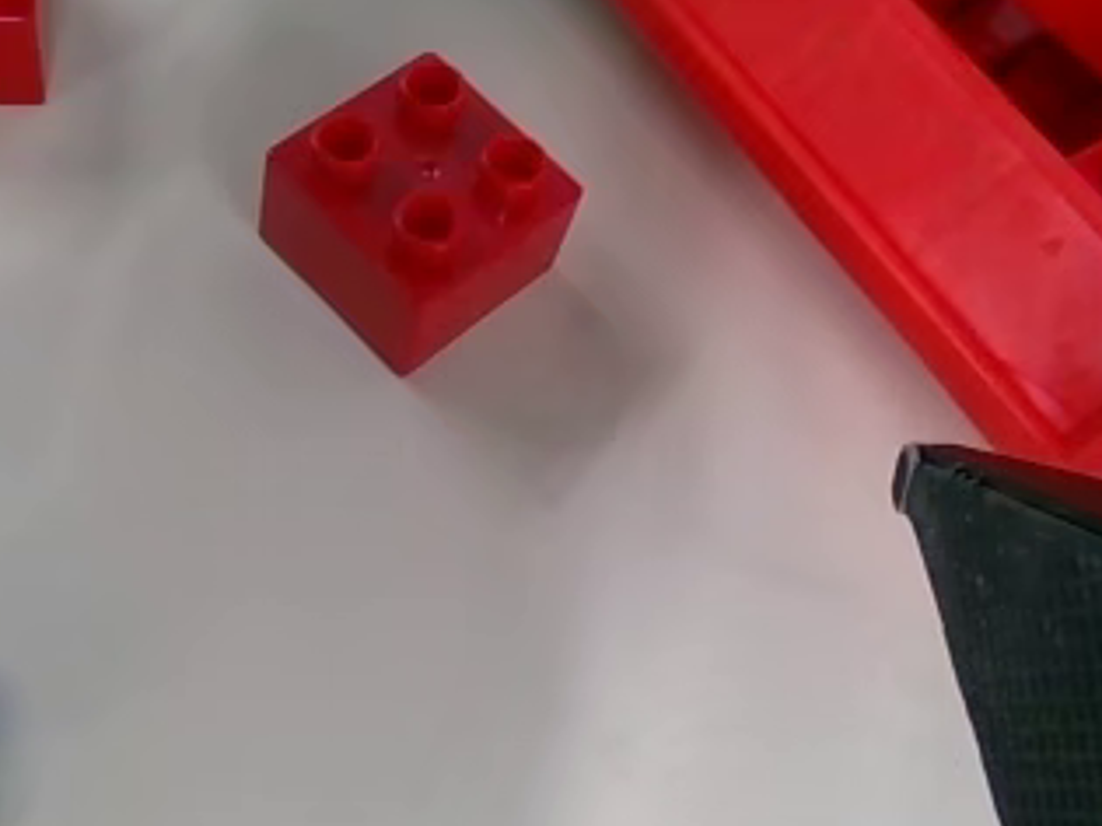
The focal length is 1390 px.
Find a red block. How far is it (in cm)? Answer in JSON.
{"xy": [411, 208], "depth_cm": 18.2}
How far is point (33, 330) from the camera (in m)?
0.19
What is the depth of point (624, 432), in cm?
18.9
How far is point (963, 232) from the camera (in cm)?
18.2
